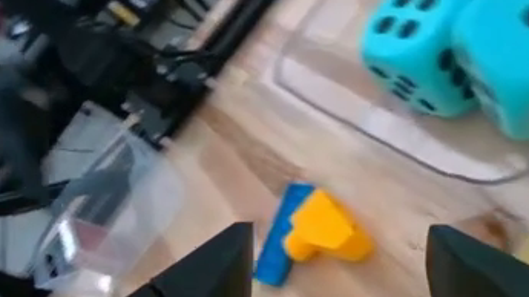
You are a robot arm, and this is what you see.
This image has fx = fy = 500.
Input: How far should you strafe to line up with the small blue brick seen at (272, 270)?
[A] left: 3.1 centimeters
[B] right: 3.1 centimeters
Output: A
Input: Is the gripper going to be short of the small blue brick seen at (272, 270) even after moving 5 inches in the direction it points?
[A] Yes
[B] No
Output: A
